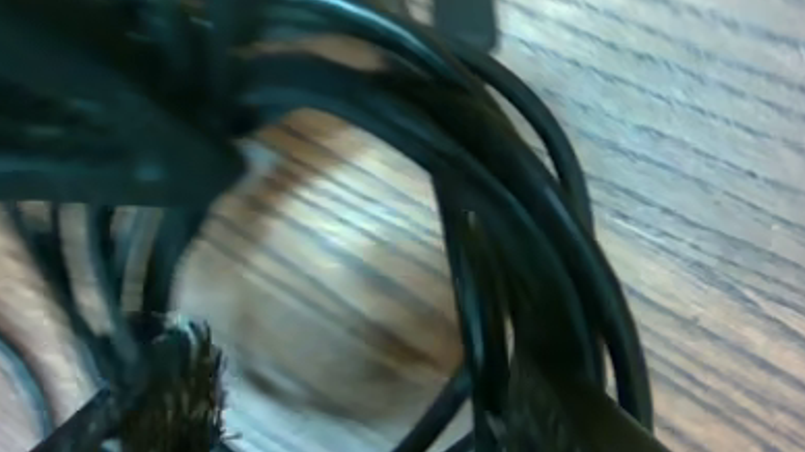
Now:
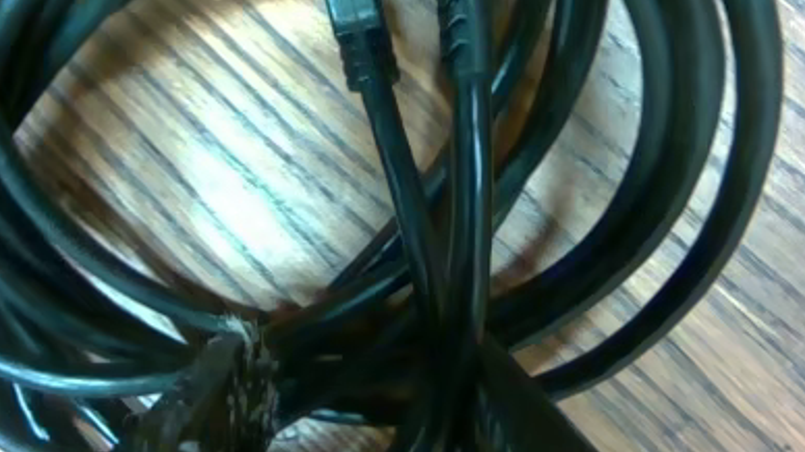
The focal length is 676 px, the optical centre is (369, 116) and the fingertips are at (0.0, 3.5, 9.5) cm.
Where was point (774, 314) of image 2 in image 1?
[659, 228]
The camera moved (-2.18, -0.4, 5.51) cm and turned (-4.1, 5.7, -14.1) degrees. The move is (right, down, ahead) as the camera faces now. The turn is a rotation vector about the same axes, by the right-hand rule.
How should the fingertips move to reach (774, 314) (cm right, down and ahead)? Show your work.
In image 1: (659, 228)
Lens distortion: small
Corrected for the turn = (659, 228) rotated by (4.1, -5.7, 14.1) degrees = (552, 232)
Parallax in x = 552 - 774 = -222 px
Pixels from centre = 552 - 369 = 183 px
Depth = (focal length * move right - pixels from centre * move ahead) / parallax = (676 * (-2.18) - 183 * 5.51) / (-222) = (-1473.68 - 1008.33) / (-222) = -2482.01 / (-222) = 11.2 cm
Right of the camera = (x - centre x) * depth / focal length = (774 - 369) * 11.2 / 676 = 6.7 cm
Down from the camera = (y - centre y) * depth / focal length = (314 - 116) * 11.2 / 676 = 3.3 cm
Offset = (right, down, depth) - fingertips = (6.7, 3.3, 11.2) - (0.0, 3.5, 9.5) = (6.7, -0.2, 1.7) cm
Between the fingers? no
